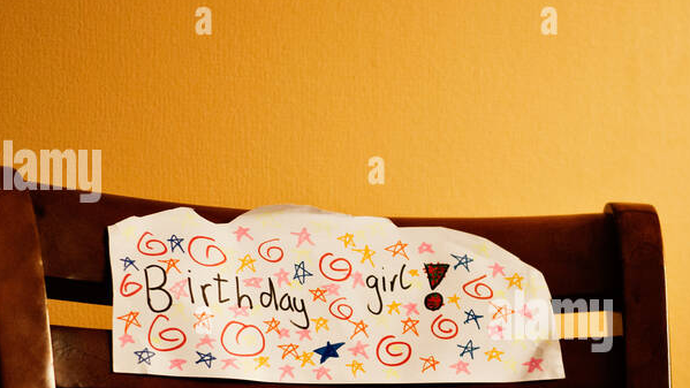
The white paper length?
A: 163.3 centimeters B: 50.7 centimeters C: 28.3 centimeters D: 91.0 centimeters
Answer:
C
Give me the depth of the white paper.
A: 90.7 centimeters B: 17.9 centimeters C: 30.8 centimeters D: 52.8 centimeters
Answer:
A
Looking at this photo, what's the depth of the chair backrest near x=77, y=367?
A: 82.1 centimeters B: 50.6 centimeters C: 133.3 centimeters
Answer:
A
